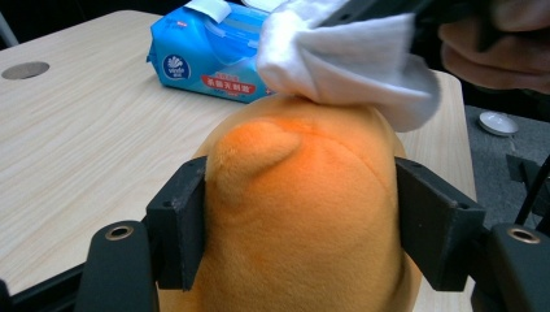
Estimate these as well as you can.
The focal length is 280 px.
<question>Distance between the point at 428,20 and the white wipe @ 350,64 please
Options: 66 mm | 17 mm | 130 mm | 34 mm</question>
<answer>34 mm</answer>
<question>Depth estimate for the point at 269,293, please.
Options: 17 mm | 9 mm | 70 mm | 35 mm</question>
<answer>70 mm</answer>
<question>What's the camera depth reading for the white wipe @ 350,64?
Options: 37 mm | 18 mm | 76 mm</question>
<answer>76 mm</answer>
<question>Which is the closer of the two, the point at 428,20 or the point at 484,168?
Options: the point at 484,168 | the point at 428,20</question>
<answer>the point at 428,20</answer>
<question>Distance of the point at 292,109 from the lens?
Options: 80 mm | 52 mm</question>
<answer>80 mm</answer>
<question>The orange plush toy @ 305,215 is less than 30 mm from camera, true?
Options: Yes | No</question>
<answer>No</answer>
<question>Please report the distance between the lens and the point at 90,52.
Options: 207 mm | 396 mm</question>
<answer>396 mm</answer>
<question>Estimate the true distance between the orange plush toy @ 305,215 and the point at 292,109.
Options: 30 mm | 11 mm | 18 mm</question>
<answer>30 mm</answer>
